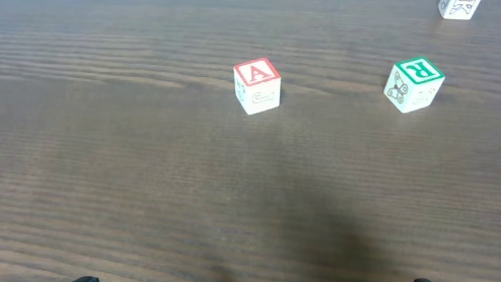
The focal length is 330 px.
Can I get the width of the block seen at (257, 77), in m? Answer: about 0.039 meters
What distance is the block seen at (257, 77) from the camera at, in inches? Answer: about 10.2 inches
